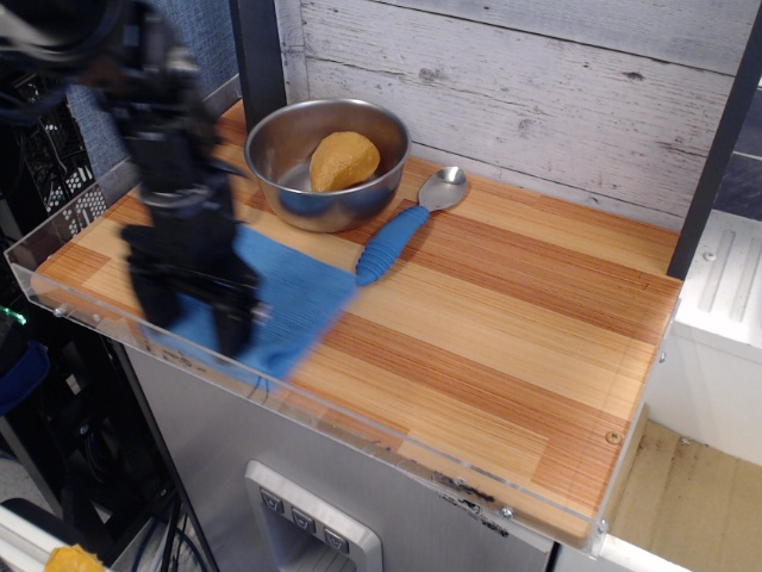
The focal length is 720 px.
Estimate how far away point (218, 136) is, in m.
0.380
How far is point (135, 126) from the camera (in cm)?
35.8
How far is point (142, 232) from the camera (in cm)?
42.8
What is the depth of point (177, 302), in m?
0.454
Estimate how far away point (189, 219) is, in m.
0.380
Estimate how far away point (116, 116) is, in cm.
35.3
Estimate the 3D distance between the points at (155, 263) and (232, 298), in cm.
6.8
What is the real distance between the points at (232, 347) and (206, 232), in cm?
6.5
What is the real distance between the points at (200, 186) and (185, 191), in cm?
1.1
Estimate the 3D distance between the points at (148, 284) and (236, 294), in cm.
6.5
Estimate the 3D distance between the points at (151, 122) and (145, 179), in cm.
2.9
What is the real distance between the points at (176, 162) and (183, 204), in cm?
2.1
